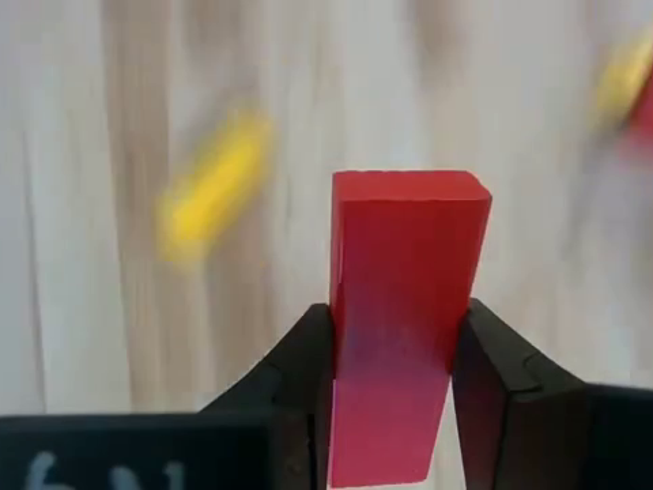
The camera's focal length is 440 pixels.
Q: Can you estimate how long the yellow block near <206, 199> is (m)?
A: 0.096 m
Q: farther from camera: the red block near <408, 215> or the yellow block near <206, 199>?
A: the yellow block
